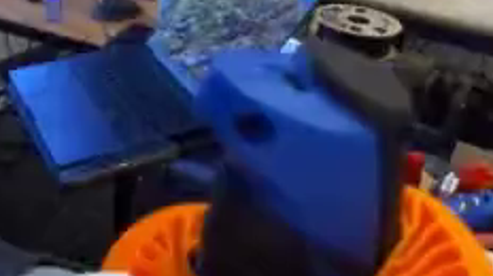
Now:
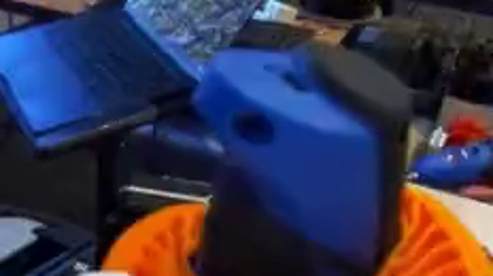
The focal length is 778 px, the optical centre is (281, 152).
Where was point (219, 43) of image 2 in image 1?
hidden
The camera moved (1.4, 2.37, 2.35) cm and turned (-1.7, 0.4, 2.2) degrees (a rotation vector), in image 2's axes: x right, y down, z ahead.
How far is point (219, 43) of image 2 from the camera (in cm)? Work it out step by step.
Same point in image 1: hidden, so can't triangulate
Estimated depth ≈ 115.2 cm
